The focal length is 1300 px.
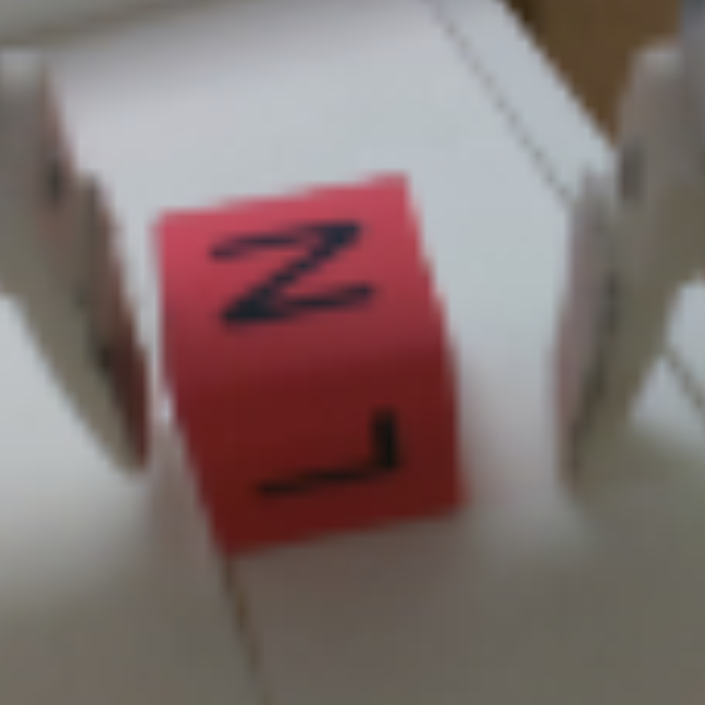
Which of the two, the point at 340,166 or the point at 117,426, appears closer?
the point at 117,426

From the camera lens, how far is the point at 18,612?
0.179 meters

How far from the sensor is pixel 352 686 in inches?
6.52

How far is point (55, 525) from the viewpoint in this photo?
18.8cm

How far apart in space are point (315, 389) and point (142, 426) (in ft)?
0.147

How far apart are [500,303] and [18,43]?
0.124 meters

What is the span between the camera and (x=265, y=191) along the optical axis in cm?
23.2

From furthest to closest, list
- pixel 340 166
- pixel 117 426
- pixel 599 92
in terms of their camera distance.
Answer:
pixel 599 92 > pixel 340 166 > pixel 117 426

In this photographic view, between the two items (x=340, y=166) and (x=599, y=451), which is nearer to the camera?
(x=599, y=451)

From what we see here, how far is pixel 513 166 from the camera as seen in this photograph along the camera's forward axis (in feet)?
0.755

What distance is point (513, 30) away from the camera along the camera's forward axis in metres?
0.255

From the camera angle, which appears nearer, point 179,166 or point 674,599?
point 674,599

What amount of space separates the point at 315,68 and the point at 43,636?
12.7 cm

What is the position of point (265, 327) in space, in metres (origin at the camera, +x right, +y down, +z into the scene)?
(-0.011, -0.003, 0.162)

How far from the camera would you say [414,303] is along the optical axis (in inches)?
6.34

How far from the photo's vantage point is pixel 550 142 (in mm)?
233

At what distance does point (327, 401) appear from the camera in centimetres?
16.1

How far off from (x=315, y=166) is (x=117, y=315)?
6.4 centimetres

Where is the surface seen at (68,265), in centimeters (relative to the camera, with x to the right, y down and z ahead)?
(-3.6, -1.1, 16.7)

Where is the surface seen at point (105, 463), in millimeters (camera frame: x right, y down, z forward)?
(-37, 17, 195)

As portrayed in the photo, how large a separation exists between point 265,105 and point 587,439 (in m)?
0.101

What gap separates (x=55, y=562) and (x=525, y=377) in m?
0.074

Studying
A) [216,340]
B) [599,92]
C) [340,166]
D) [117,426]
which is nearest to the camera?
[216,340]
